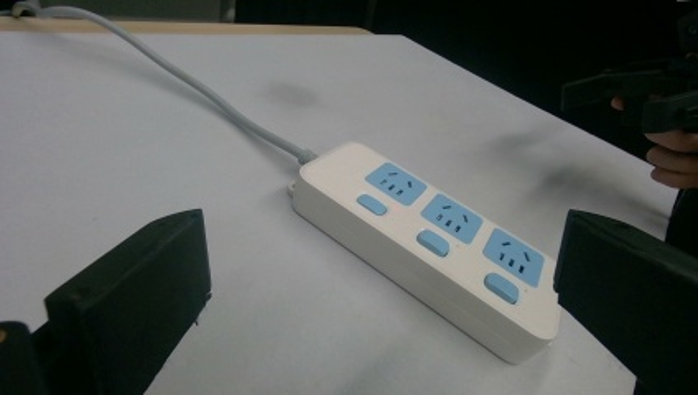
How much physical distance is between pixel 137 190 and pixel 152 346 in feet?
0.552

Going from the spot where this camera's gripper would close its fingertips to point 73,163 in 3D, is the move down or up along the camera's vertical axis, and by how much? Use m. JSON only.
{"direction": "up", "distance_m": 0.026}

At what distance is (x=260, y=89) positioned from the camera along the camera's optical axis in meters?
0.351

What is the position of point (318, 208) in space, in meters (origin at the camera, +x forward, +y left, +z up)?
(0.213, 0.017, -0.007)

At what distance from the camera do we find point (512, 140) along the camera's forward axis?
16.69 inches

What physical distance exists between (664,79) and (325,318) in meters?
0.336

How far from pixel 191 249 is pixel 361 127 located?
284 millimetres

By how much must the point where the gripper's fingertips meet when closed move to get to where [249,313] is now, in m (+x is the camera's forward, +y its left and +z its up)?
(0.054, 0.057, -0.048)

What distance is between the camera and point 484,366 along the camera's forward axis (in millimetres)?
179

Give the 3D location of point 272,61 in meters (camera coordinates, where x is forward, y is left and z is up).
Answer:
(0.412, 0.087, 0.157)

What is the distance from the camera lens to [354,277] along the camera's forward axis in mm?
201

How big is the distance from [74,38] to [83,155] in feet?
0.606

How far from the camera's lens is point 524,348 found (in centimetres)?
17.3

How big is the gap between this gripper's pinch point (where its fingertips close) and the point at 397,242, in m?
0.082

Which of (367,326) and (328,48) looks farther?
(328,48)

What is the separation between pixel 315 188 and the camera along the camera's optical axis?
0.210 metres

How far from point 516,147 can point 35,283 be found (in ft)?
1.410

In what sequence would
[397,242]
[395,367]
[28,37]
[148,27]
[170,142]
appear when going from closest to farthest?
[395,367], [397,242], [170,142], [28,37], [148,27]

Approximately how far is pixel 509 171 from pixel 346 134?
0.170 m

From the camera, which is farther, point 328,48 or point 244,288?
point 328,48

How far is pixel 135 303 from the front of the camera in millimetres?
61

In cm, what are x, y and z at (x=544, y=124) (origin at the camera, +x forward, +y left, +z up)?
(50.6, -28.1, 10.4)

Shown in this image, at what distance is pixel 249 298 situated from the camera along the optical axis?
17.3 centimetres

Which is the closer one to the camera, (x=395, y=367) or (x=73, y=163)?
(x=395, y=367)

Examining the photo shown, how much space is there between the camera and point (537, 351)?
17.2cm

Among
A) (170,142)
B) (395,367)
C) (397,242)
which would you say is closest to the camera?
(395,367)

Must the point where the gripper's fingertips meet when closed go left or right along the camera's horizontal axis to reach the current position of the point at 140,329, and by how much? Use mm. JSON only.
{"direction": "left", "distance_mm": 47}
